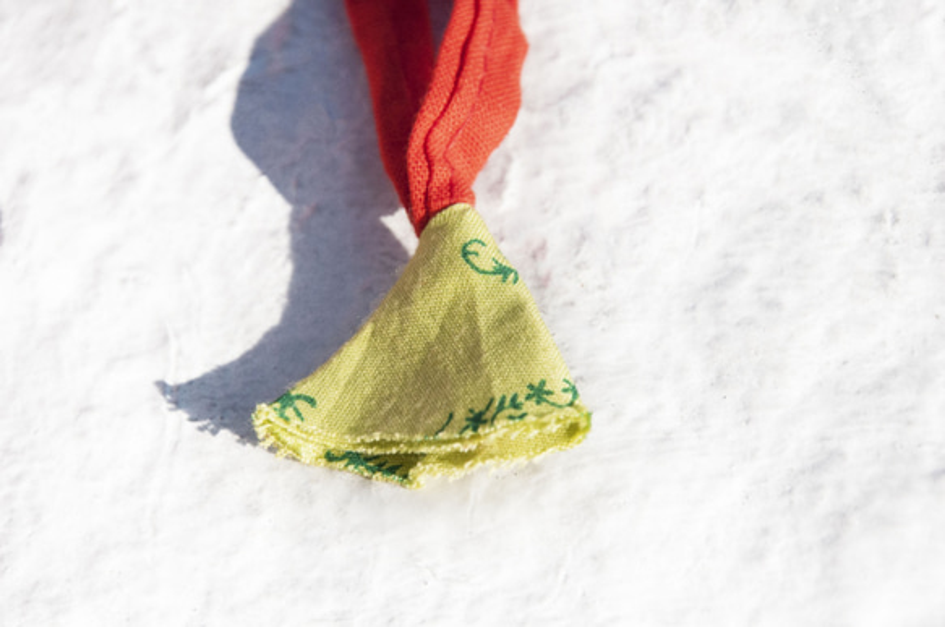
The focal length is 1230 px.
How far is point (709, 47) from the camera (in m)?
0.264
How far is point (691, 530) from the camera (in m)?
0.224
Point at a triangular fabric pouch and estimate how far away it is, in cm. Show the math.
Location: (435, 373)
Edge pixels: (279, 454), (538, 315)
Span in the image = √((538 − 279)² + (454 − 315)²) = 294 px
True span ≈ 5.3 cm
Depth = focal length × true span / span in the image = 1230 × 5.3 / 294 = 22.2 cm
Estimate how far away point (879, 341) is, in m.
0.236
